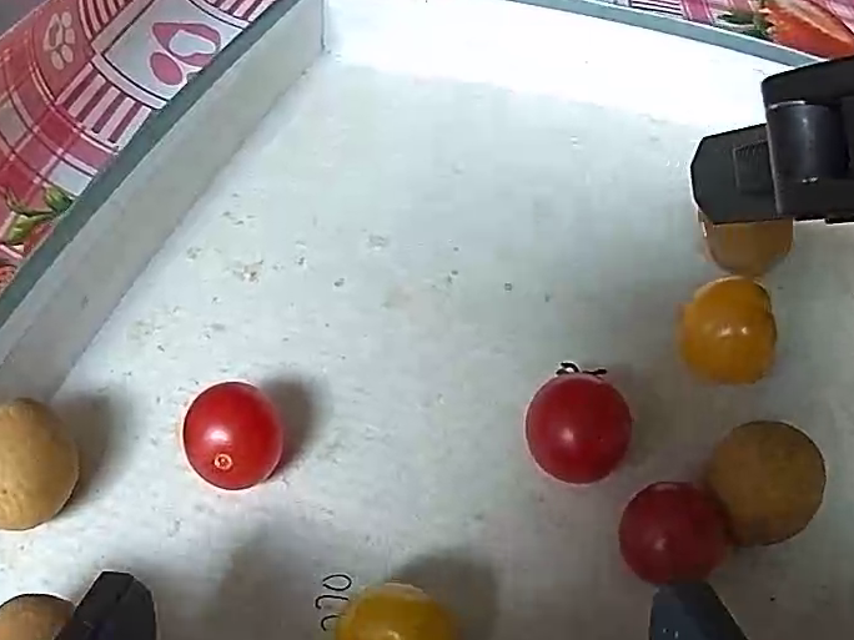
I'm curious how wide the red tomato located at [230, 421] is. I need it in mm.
Around 19 millimeters, I'd say.

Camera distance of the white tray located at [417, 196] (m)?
I'd say 0.22 meters.

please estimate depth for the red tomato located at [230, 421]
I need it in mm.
About 144 millimeters.

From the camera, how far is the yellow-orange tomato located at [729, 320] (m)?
Looks like 0.16 meters.

